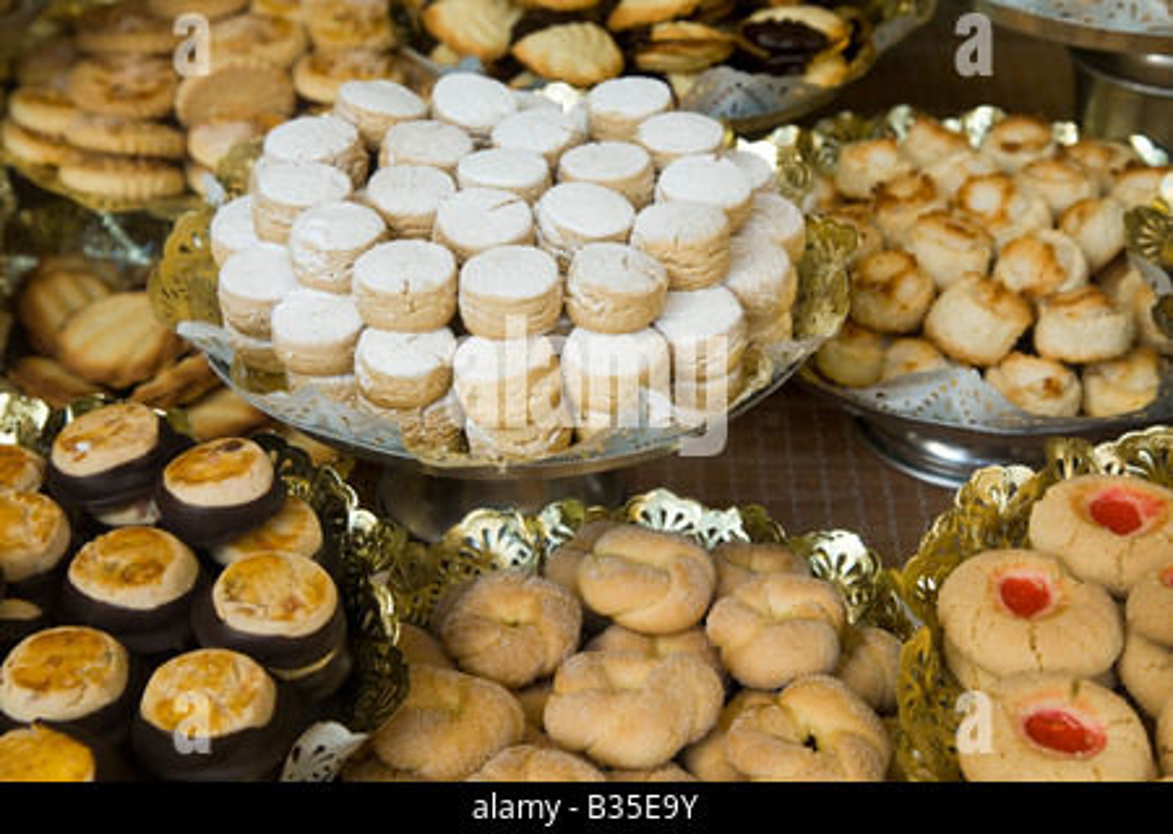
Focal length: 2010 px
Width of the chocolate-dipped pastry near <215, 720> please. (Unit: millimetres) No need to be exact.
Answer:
55 mm
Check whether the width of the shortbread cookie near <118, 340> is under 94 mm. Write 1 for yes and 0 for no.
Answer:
1
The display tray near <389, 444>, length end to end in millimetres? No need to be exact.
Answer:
299 mm
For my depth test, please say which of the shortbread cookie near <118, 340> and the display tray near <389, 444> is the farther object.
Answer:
the shortbread cookie
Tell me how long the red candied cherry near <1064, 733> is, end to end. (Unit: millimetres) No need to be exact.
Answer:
30 mm
